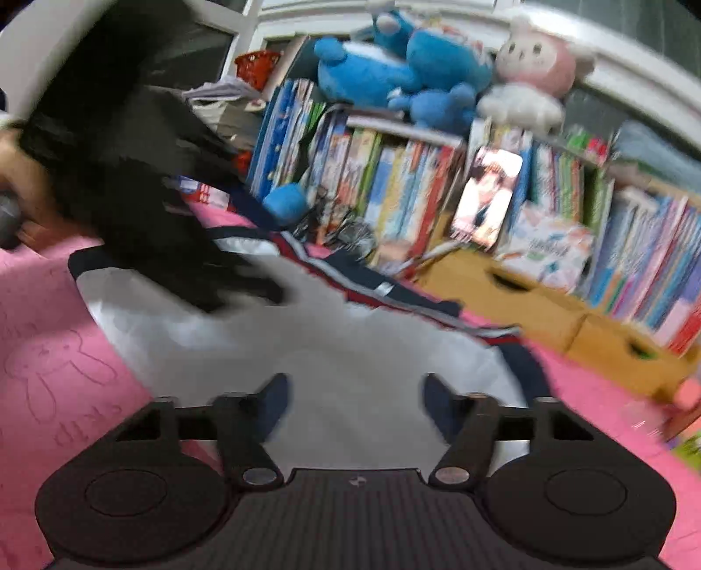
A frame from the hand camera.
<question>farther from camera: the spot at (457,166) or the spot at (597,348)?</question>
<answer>Farther: the spot at (457,166)</answer>
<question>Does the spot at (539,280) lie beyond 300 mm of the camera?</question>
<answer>Yes.</answer>
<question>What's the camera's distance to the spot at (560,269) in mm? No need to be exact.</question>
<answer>390 mm or so.</answer>
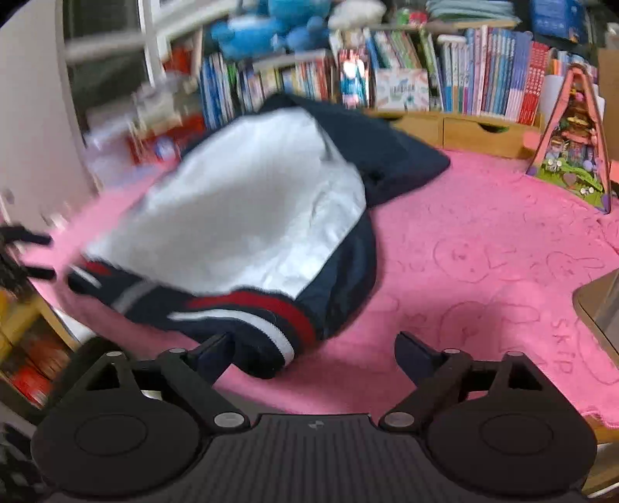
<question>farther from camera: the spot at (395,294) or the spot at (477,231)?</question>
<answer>Farther: the spot at (477,231)</answer>
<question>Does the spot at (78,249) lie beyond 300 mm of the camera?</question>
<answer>Yes.</answer>
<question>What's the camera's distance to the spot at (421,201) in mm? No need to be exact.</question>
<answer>364 mm or so.</answer>
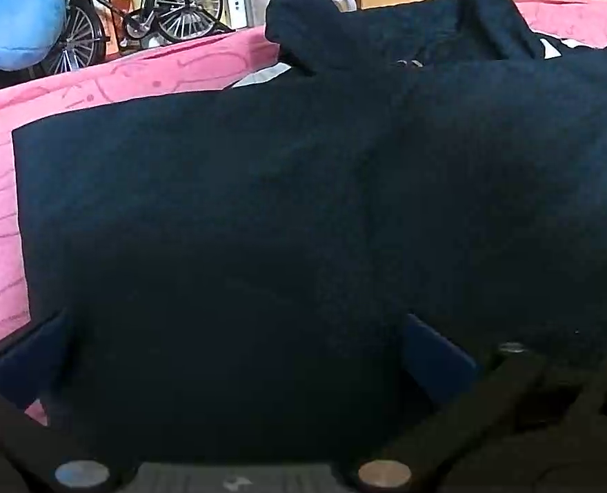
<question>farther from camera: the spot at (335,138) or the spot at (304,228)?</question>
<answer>Farther: the spot at (335,138)</answer>
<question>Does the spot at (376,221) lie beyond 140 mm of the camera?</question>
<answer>Yes.</answer>
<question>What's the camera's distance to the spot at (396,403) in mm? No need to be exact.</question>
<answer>136 mm or so.</answer>
